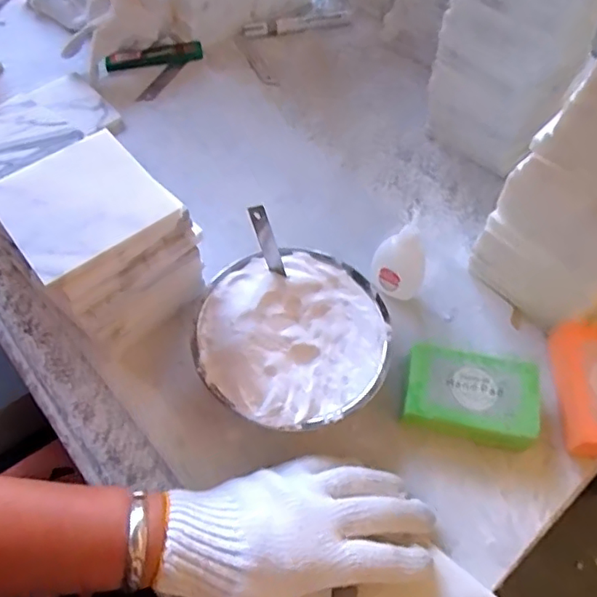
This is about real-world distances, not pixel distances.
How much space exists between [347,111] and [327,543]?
45.7 cm

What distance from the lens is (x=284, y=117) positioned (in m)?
0.639

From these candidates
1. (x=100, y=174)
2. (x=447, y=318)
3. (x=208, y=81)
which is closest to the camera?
(x=100, y=174)

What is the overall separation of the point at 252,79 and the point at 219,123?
9.1 cm

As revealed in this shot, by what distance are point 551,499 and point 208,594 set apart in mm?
247

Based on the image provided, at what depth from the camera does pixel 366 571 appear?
365mm

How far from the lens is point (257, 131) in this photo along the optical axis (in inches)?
24.52

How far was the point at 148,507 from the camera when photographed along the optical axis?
1.176 feet

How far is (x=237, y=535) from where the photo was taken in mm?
357

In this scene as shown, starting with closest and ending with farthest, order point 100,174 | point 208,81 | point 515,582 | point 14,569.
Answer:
point 14,569
point 100,174
point 208,81
point 515,582

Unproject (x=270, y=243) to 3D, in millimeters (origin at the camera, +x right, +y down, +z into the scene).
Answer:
(-26, -48, 489)

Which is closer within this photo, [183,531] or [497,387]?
[183,531]

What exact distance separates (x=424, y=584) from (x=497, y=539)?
6.9 cm

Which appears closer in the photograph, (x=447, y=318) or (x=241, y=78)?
(x=447, y=318)

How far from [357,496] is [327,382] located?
8.1 cm

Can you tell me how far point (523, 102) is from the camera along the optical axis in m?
0.538

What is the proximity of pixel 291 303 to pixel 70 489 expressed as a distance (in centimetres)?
20.7

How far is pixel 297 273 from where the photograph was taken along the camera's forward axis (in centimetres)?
47.4

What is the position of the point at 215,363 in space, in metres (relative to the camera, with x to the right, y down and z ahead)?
(-0.062, 0.047, 0.421)

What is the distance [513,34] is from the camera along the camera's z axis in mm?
508

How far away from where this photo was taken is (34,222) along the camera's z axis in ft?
1.223

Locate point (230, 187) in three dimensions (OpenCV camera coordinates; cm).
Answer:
(-7.0, -11.4, 57.7)

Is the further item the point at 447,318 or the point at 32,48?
the point at 32,48
